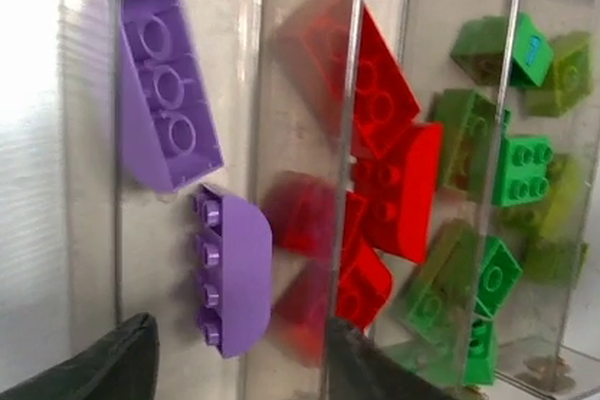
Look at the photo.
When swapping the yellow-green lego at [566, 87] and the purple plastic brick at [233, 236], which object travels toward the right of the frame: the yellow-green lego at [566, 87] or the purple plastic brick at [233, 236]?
The purple plastic brick
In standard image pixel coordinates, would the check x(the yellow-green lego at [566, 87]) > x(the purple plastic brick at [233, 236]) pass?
Yes
